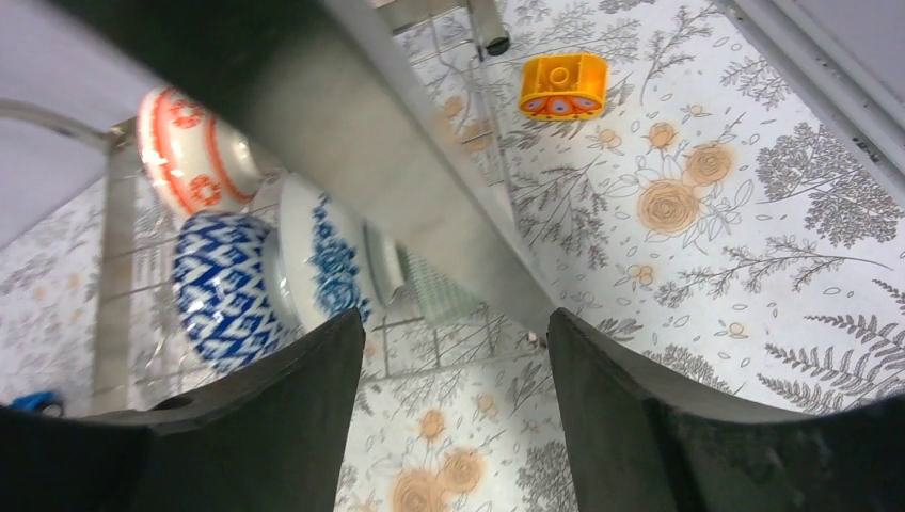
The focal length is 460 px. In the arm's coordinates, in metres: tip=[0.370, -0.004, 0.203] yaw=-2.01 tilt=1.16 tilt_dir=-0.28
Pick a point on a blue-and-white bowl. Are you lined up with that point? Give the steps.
Blue-and-white bowl: pixel (237, 331)
Going straight down, the gripper lands at: (553, 354)
Error right in the picture: about -0.172 m
Error up in the picture: about 0.011 m
Picture right, in the arm's axes = (cos(yaw), sin(yaw)) = (cos(-2.01), sin(-2.01)) = (-0.425, -0.905)
Picture up, in the arm's axes = (-sin(yaw), cos(yaw)) = (0.905, -0.425)
Move = error right * picture right + error up * picture up = -0.172 * (-0.425, -0.905) + 0.011 * (0.905, -0.425) = (0.083, 0.151) m
Goal = tip + move = (0.370, -0.004) + (0.083, 0.151) = (0.453, 0.147) m
Distance to move = sqrt(0.083^2 + 0.151^2) = 0.172 m
Lined up (within 0.02 m)? 0.172 >= 0.02, so no
